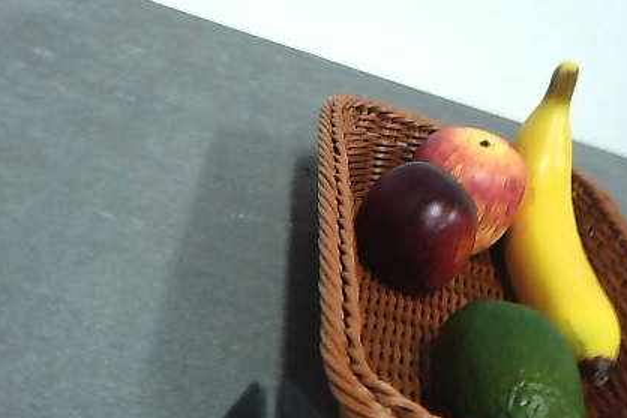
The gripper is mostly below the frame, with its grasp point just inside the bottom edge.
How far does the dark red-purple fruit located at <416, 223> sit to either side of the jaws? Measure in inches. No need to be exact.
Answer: Should be 3in right.
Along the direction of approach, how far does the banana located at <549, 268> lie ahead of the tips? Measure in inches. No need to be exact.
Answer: Roughly 9in ahead of the tips.
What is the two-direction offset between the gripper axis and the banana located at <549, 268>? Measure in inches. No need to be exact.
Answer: It's 6in right and 3in down in the gripper's frame.
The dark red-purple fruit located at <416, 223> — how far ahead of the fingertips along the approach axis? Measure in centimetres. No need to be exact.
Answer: It's 22cm.
